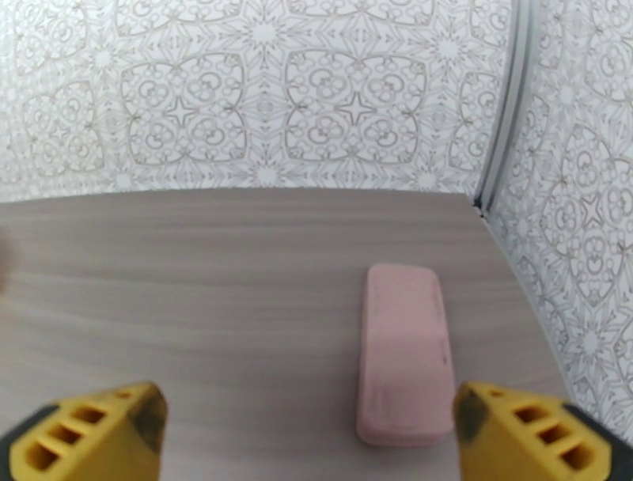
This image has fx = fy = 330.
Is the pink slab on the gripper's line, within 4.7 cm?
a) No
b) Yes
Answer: a)
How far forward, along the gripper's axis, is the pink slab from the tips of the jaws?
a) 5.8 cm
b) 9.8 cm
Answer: b)
